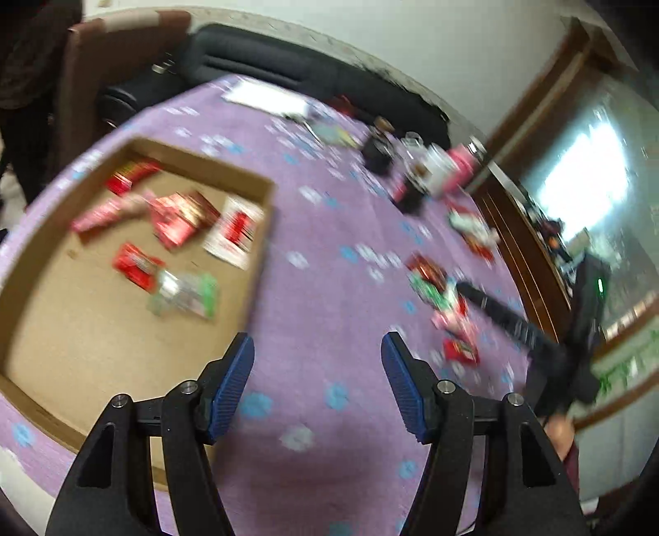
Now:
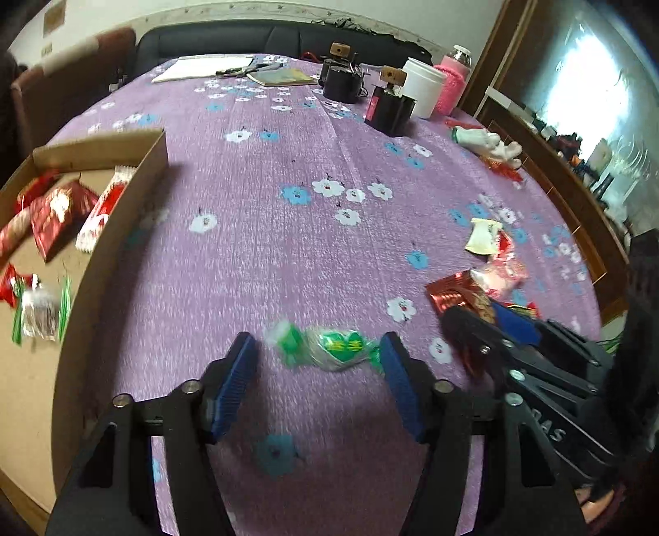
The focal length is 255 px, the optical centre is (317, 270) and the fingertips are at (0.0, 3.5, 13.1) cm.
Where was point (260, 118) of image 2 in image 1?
[323, 181]
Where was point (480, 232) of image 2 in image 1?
[450, 298]
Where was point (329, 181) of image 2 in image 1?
[367, 247]
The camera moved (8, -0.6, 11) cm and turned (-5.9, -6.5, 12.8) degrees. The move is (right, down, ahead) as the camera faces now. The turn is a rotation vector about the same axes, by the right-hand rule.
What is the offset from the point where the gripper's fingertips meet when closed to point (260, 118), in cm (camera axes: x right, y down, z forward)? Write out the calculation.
Same point in image 1: (323, 181)
Lens distortion: too large to triangulate
Depth ≈ 24.9 cm
Right of the camera ≈ -6.4 cm
Down from the camera ≈ -17.4 cm
From the fingertips = (right, down, depth) - fingertips = (-6.4, -17.4, 24.9) - (0.0, 3.5, 13.1) = (-6.4, -20.9, 11.8) cm
Between the fingers? no
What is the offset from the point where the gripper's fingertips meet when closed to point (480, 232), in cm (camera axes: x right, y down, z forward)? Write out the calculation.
Same point in image 1: (450, 298)
Lens distortion: too large to triangulate
Depth ≈ 19.4 cm
Right of the camera ≈ 14.8 cm
Down from the camera ≈ -3.5 cm
From the fingertips = (right, down, depth) - fingertips = (14.8, -3.5, 19.4) - (0.0, 3.5, 13.1) = (14.8, -7.0, 6.3) cm
Between the fingers? no
